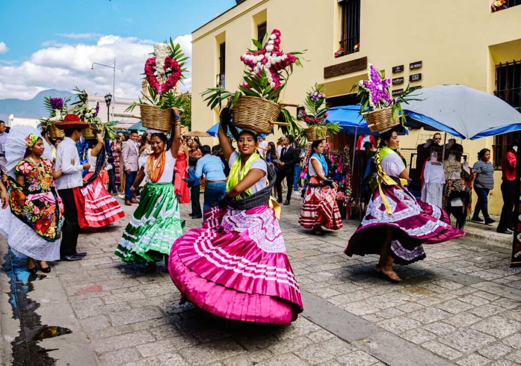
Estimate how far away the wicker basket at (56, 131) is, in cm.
723.0
